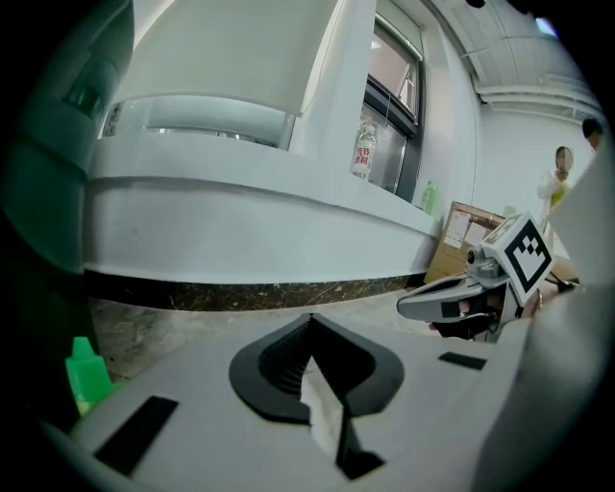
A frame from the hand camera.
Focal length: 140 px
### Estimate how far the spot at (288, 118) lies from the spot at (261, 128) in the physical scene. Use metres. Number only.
0.146

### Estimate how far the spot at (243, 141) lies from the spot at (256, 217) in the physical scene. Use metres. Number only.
0.165

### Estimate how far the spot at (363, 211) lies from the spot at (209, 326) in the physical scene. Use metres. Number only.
0.529

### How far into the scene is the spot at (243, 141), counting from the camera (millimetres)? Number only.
240

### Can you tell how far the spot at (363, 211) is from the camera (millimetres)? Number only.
419

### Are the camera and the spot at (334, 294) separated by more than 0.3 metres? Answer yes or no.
yes

